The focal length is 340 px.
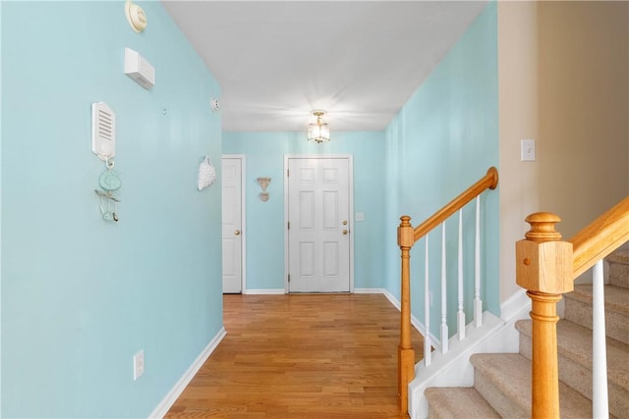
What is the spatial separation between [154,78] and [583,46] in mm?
2323

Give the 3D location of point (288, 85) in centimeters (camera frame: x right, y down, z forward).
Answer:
(-24, -113, 306)

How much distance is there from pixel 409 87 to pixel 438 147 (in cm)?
81

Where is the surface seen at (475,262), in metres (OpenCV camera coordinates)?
(0.92, 0.30, 1.92)

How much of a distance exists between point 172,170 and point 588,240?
1.95m

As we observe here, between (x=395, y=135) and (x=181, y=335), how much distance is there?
3092 millimetres

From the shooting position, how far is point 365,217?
4.70m

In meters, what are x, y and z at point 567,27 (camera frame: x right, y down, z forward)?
(1.38, -0.99, 1.84)

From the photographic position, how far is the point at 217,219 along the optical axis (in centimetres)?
294

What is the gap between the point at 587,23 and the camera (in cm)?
184

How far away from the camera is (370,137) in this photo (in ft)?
15.4

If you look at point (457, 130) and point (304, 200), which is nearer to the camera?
point (457, 130)

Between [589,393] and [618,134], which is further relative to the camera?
[618,134]

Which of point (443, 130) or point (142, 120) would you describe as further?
point (443, 130)

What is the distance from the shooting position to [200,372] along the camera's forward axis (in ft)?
7.73

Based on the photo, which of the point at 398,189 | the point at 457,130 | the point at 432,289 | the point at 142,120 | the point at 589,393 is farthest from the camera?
the point at 398,189

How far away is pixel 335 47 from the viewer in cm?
239

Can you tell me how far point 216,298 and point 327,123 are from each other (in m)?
2.48

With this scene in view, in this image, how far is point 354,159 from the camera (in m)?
4.68

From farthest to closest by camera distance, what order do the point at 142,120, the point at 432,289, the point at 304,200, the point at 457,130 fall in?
1. the point at 304,200
2. the point at 432,289
3. the point at 457,130
4. the point at 142,120

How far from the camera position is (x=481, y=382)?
1708 mm

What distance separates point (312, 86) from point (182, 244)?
1.83m

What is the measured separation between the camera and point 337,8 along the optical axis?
6.37 ft
